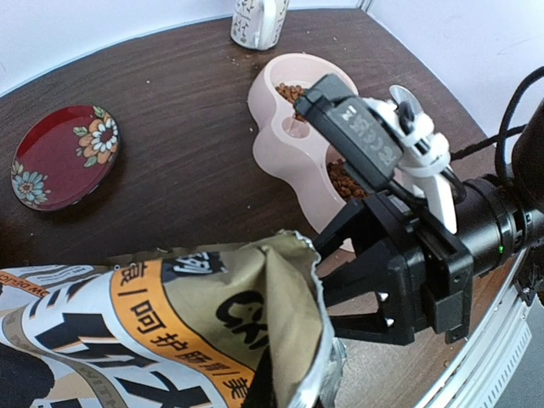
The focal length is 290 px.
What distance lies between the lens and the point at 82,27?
0.34m

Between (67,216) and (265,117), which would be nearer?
(67,216)

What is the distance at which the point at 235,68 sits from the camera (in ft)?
1.36

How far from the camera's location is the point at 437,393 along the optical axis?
0.914 feet

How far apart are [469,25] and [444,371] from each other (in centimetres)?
71.5

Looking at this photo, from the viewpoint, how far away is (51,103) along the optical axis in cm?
31.7

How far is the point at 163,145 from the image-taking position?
331 millimetres

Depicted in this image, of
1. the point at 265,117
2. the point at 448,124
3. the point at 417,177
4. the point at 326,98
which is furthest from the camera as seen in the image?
the point at 448,124

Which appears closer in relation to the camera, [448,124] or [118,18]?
[118,18]

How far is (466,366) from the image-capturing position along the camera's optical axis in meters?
0.30

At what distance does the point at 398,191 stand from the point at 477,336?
35.3 cm

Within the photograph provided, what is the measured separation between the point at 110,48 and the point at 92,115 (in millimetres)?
181

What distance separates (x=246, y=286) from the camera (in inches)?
3.57

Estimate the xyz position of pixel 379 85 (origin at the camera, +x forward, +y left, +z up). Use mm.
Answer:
(485, -190, 241)

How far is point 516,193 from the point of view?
0.414 ft

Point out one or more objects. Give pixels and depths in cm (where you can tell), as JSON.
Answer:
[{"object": "red flowered saucer", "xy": [64, 156], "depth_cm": 28.5}, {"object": "bag", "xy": [170, 323]}]

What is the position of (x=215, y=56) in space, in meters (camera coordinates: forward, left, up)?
(0.418, 0.106, 0.258)

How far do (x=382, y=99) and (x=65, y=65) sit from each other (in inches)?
22.45
